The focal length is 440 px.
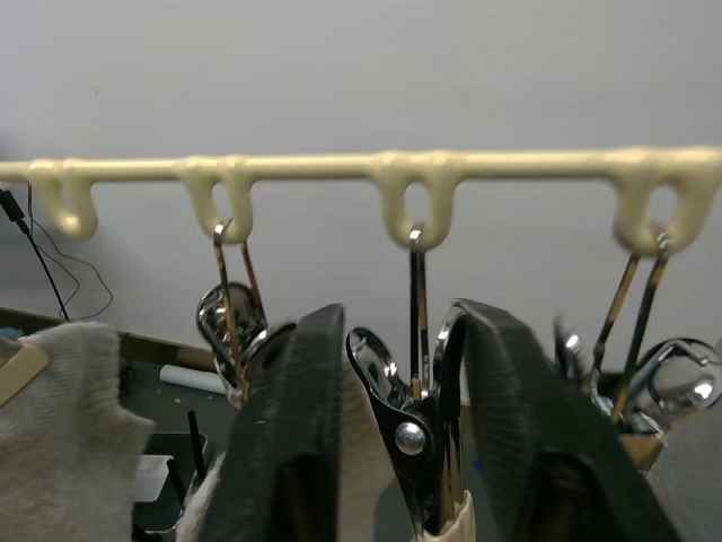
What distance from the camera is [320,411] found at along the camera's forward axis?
0.06 m

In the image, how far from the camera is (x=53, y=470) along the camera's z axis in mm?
137

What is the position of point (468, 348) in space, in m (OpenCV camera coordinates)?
(0.023, 0.017, 0.093)

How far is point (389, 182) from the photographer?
0.377 feet

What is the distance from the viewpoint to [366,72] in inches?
26.71

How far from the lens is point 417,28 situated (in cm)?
62.8

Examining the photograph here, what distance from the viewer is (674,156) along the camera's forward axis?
104 millimetres

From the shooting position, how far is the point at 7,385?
0.434ft

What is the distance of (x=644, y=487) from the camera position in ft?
0.20

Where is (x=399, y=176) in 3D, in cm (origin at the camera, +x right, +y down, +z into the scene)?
(1.0, -2.3, 11.3)

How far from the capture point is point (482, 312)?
0.302 feet

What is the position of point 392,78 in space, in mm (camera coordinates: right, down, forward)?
(48, -291, 673)
